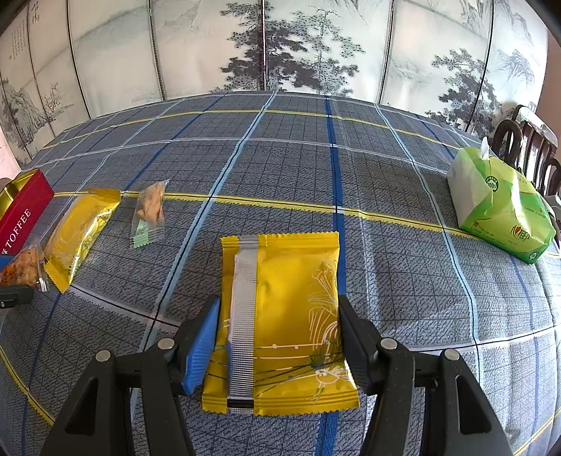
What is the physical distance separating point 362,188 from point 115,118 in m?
0.56

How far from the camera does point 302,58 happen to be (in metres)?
0.69

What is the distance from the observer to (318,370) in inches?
3.25

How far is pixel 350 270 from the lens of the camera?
0.14 meters

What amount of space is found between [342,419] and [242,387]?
0.05 metres

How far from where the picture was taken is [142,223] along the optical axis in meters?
0.15

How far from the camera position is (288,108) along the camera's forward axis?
33.6 cm

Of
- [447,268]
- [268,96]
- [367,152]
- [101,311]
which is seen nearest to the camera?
[101,311]

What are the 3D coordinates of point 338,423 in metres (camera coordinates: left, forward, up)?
(-0.029, 0.077, -0.094)

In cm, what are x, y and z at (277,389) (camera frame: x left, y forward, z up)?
(0.1, 7.6, -6.6)

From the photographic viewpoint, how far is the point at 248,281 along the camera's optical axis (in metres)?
0.11

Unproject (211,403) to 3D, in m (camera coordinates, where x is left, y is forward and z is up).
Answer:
(0.029, 0.071, -0.073)

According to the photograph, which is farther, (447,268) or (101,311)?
(447,268)

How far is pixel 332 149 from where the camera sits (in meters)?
0.24

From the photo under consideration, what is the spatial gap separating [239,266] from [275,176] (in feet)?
0.36

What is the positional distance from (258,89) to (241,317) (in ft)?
3.02

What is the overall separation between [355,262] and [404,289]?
0.04 m

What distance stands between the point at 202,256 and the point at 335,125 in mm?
258

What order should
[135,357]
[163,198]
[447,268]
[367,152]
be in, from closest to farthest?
[135,357], [447,268], [163,198], [367,152]

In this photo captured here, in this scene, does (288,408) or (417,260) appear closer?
(288,408)

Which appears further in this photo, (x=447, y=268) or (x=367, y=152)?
(x=367, y=152)

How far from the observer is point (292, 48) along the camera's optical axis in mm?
658

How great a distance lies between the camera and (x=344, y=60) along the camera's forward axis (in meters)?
0.69
